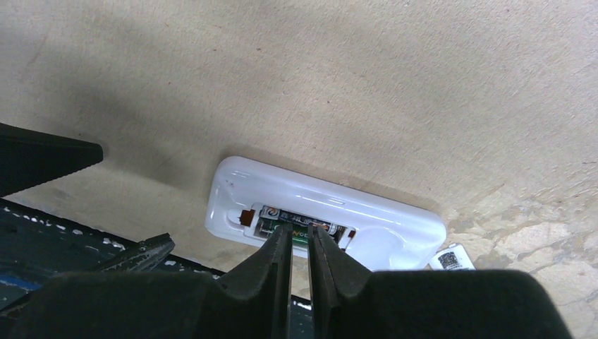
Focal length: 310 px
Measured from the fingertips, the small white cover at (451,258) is 4.5 inches away.
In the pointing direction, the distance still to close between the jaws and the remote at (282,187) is 0.6 inches.
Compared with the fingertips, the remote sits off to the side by 0.3 inches left.
